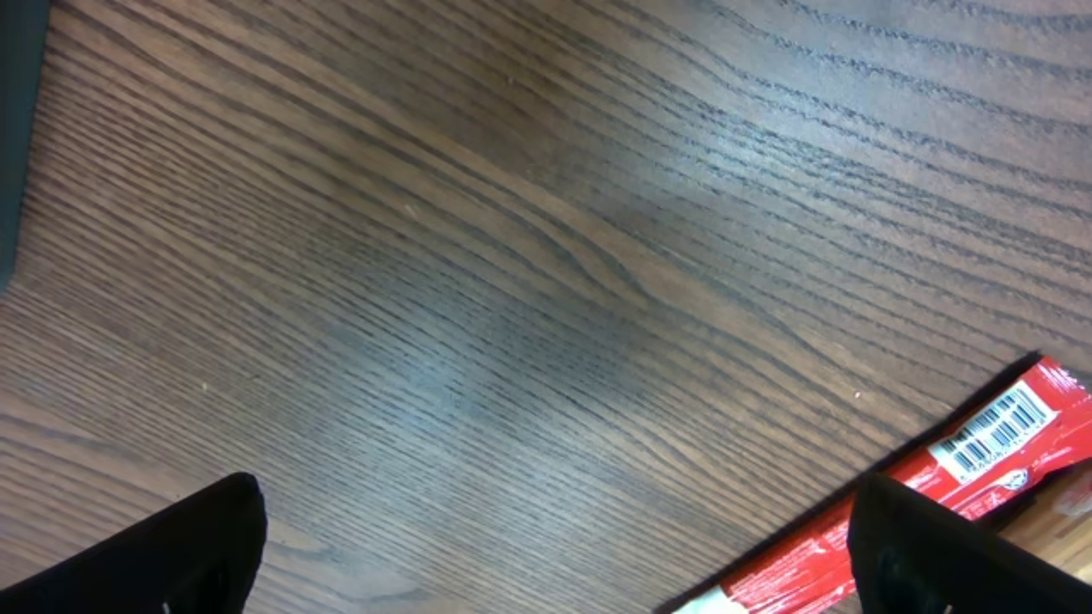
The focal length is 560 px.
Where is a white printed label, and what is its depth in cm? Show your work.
Pixel: (1010, 420)
Edge pixels: (946, 468), (1039, 399)
Size in the image = √((1039 - 946)² + (468 - 399)²) = 116 px
Real size ≈ 3.3 cm
Distance from the camera = focal length · real size / size in the image = 560 · 3.3 / 116 = 15.9 cm
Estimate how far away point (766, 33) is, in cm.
14.0
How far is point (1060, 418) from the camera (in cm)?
16.2
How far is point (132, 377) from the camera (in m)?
0.193
